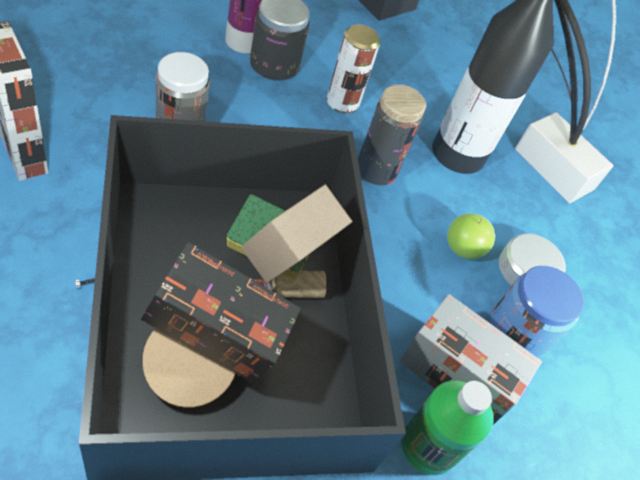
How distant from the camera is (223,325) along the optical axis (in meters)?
0.68

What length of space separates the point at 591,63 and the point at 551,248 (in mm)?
515

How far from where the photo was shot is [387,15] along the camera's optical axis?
1.25 m

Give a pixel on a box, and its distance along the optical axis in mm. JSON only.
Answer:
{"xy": [470, 355], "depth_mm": 789}

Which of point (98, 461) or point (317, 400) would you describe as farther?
point (317, 400)

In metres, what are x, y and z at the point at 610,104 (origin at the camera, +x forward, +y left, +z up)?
(1.243, -0.517, 0.241)

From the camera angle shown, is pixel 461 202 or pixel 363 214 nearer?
pixel 363 214

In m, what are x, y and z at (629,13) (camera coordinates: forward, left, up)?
(1.435, -0.636, 0.465)

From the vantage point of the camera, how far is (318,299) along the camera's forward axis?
88.1 cm

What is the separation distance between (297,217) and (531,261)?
0.37m

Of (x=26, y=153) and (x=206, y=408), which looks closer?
(x=206, y=408)

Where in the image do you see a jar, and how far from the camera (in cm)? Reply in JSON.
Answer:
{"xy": [182, 87], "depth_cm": 86.5}

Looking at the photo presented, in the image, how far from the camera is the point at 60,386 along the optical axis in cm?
75.5

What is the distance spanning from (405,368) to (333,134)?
1.006ft

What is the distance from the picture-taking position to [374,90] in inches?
44.82

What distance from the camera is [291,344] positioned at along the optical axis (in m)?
0.84

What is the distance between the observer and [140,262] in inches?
33.90

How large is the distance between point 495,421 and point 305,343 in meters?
0.24

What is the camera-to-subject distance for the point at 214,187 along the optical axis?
95.2 cm
